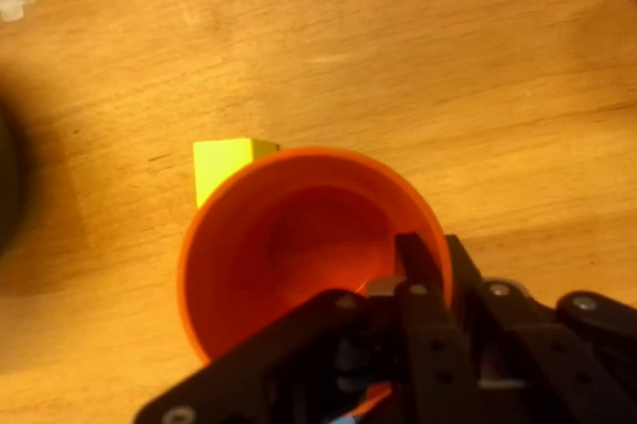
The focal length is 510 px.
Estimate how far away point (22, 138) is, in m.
0.276
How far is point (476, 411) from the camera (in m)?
0.078
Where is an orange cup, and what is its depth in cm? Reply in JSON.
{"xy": [311, 233], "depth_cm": 21.4}
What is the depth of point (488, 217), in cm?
24.5
